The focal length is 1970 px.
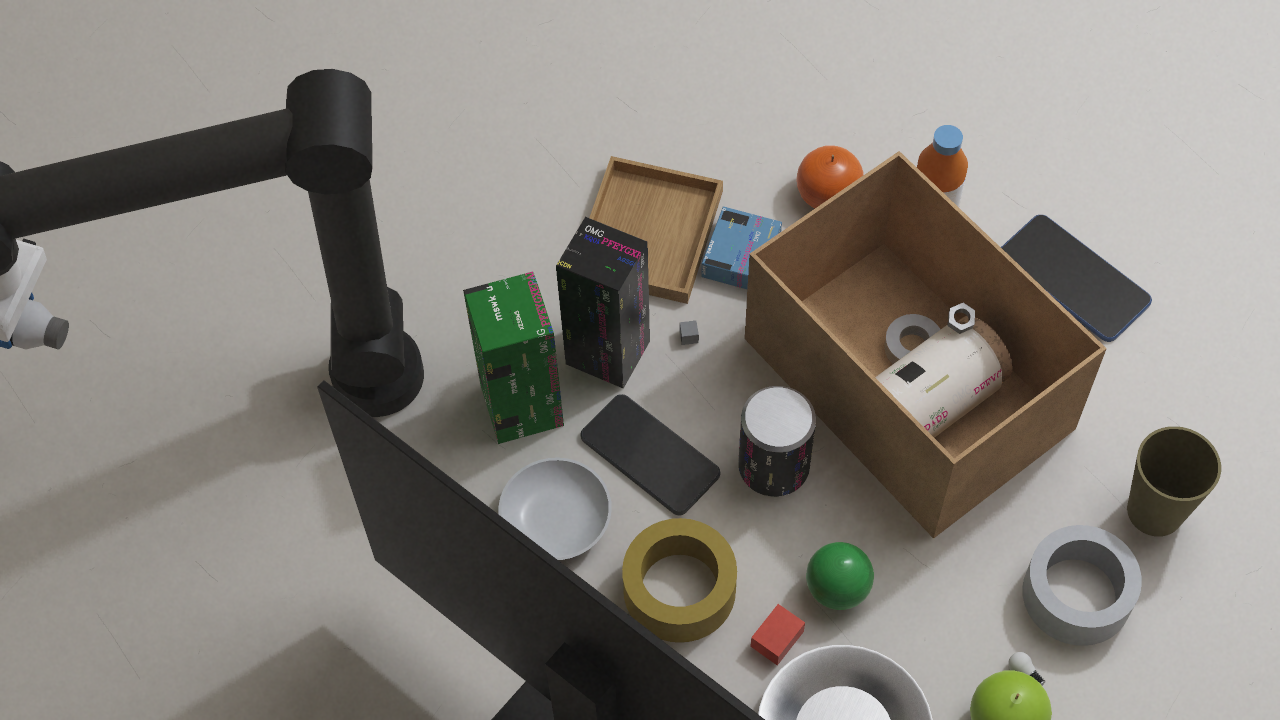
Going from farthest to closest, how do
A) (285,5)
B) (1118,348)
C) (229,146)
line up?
1. (285,5)
2. (1118,348)
3. (229,146)

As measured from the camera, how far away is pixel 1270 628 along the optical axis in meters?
1.940

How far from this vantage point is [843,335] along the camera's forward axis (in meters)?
2.108

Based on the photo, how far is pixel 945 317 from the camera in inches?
83.35

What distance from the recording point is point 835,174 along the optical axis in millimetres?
2135

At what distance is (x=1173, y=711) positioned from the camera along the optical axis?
6.233 feet

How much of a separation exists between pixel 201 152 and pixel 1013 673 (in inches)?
34.94

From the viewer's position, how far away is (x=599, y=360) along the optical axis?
205.4cm

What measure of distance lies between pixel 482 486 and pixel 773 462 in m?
0.308

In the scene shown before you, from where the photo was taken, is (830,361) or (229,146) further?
(830,361)

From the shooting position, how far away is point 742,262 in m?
2.125

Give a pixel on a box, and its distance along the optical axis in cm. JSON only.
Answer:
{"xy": [736, 245], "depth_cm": 213.6}

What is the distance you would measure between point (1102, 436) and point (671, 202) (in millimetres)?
536

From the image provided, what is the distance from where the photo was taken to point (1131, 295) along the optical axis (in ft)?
6.957

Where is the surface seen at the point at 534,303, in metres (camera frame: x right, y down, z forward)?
(-0.102, -0.055, 1.910)

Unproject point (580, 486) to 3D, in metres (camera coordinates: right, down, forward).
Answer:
(-0.061, 0.130, 2.019)

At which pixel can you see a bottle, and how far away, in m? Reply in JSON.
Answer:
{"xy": [39, 328], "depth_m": 1.918}

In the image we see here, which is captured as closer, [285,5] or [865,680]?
[865,680]

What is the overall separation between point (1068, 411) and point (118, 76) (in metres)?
1.155
